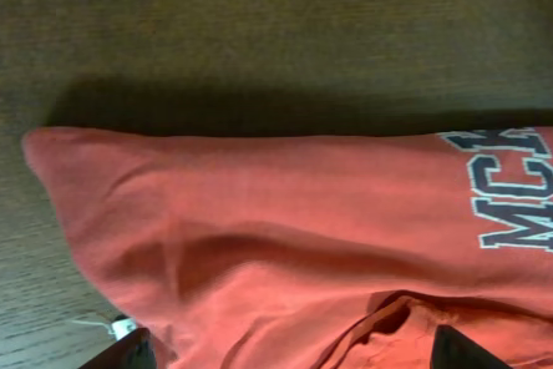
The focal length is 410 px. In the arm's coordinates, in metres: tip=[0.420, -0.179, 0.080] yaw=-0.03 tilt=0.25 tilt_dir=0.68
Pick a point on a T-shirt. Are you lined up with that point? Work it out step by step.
T-shirt: pixel (290, 249)
Spot straight below the gripper: (264, 247)
Gap right in the picture ≈ 0.010 m
Gap up in the picture ≈ -0.003 m
Picture right, in the arm's axes = (cos(yaw), sin(yaw)) = (cos(-0.03), sin(-0.03)) = (1.000, -0.030)
Picture up, in the arm's axes = (-sin(yaw), cos(yaw)) = (0.030, 1.000)
Move = gap right × picture right + gap up × picture up = 0.010 × (1.000, -0.030) + (-0.003) × (0.030, 1.000) = (0.010, -0.003) m
Goal = tip + move = (0.420, -0.179) + (0.010, -0.003) = (0.430, -0.182) m
Distance to move = √(0.010² + (-0.003)²) = 0.010 m
Lined up (within 0.02 m)? 0.010 < 0.02, so yes
